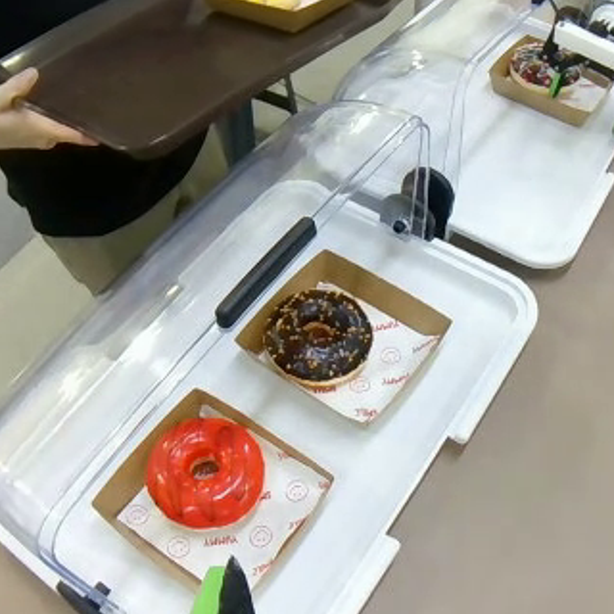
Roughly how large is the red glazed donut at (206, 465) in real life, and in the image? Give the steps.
Actual span ≈ 9.0 cm
Opposite edges: (146, 473), (263, 473)
Span in the image = 263 - 146 = 117 px
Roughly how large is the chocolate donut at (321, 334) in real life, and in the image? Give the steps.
Actual span ≈ 9.2 cm
Opposite edges: (263, 338), (371, 338)
Span in the image = 371 - 263 = 108 px
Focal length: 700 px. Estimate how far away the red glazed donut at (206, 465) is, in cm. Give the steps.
Depth = focal length * actual span / span in the image = 700 * 9.0 / 117 = 53.8 cm
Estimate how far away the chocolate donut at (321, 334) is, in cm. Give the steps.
Depth = focal length * actual span / span in the image = 700 * 9.2 / 108 = 59.6 cm
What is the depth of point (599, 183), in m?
0.729
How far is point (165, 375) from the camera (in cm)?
56.6
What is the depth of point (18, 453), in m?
0.518
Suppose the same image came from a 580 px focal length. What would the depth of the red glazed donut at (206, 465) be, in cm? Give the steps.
Depth = focal length * actual span / span in the image = 580 * 9.0 / 117 = 44.6 cm
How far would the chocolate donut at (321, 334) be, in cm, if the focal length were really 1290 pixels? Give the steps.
Depth = focal length * actual span / span in the image = 1290 * 9.2 / 108 = 109.9 cm
